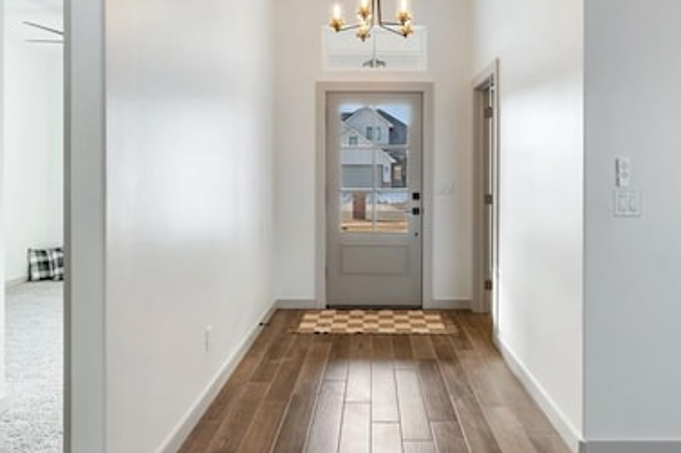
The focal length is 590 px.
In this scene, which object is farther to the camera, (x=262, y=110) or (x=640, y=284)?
(x=262, y=110)

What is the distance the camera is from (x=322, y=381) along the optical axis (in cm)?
363

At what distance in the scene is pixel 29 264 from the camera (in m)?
7.25

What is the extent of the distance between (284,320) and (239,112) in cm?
194

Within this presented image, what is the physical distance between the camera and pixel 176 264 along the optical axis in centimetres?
274

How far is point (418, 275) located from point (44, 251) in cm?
466

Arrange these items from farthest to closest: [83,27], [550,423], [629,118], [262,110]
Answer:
[262,110] → [550,423] → [629,118] → [83,27]

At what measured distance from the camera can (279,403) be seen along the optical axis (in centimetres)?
331

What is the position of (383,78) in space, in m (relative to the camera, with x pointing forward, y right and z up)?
(5.25, 0.40, 1.34)

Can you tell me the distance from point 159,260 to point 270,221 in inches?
107

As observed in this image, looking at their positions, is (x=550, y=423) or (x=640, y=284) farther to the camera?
(x=550, y=423)

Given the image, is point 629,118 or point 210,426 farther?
point 210,426

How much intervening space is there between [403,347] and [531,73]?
2.11 metres

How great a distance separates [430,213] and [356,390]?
229 centimetres

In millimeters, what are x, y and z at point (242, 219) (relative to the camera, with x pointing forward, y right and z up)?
(4155, -667, 59)

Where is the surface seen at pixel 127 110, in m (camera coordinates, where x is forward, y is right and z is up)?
(2.18, -0.77, 0.43)

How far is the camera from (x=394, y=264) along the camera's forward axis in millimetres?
5502

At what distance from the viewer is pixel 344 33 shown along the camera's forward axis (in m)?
5.27

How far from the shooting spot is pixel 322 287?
5494 millimetres

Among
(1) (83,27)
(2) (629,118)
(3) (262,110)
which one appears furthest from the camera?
(3) (262,110)

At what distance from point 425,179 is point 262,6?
2047 millimetres

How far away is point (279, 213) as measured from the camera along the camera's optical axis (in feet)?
17.9

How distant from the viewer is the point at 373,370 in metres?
3.80
